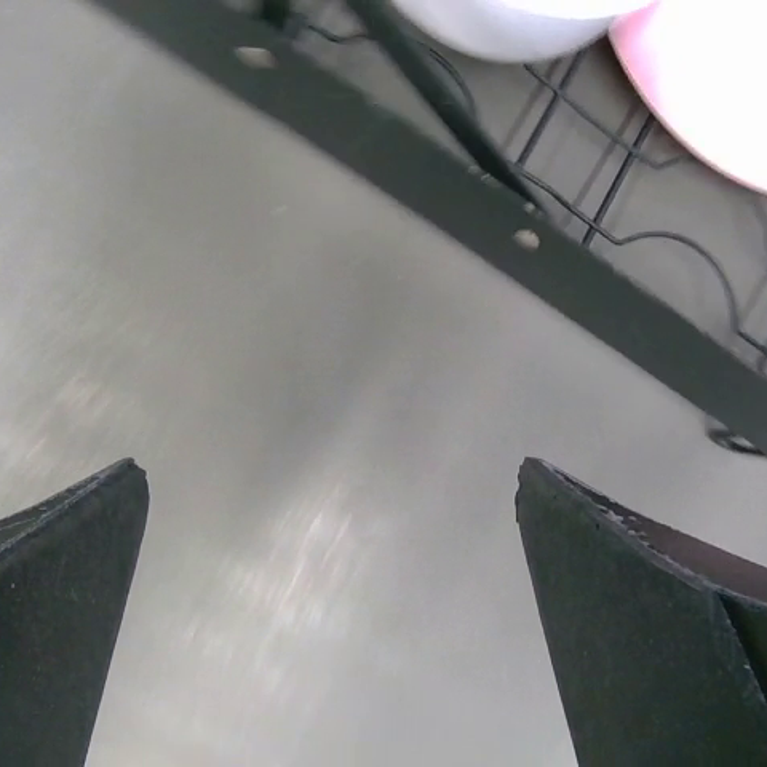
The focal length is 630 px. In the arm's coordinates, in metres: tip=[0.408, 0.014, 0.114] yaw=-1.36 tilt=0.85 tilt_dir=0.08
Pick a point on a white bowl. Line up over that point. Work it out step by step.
White bowl: at (494, 31)
Where the gripper would land: (297, 431)
Gap right in the picture ~ 0.051 m
Gap up in the picture ~ 0.123 m
Picture right, in the arm's axes = (cos(yaw), sin(yaw)) = (cos(-1.36), sin(-1.36)) = (0.209, -0.978)
Picture up, in the arm's axes = (-sin(yaw), cos(yaw)) = (0.978, 0.209)
Move = gap right * picture right + gap up * picture up = 0.051 * (0.209, -0.978) + 0.123 * (0.978, 0.209) = (0.131, -0.024) m
Target = tip + move = (0.408, 0.014) + (0.131, -0.024) = (0.539, -0.010) m
Distance to move = sqrt(0.131**2 + (-0.024)**2) = 0.133 m
Lined up to begin with (within 0.02 m)? 0.133 >= 0.02, so no
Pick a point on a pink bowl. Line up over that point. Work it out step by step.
Pink bowl: at (747, 79)
Where the gripper would land: (297, 431)
Gap right in the picture ~ 0.150 m
Gap up in the picture ~ 0.124 m
Picture right, in the arm's axes = (cos(yaw), sin(yaw)) = (cos(-1.36), sin(-1.36)) = (0.209, -0.978)
Picture up, in the arm's axes = (-sin(yaw), cos(yaw)) = (0.978, 0.209)
Move = gap right * picture right + gap up * picture up = 0.150 * (0.209, -0.978) + 0.124 * (0.978, 0.209) = (0.153, -0.121) m
Target = tip + move = (0.408, 0.014) + (0.153, -0.121) = (0.561, -0.107) m
Distance to move = sqrt(0.153**2 + (-0.121)**2) = 0.195 m
Lined up to begin with (within 0.02 m)? 0.195 >= 0.02, so no
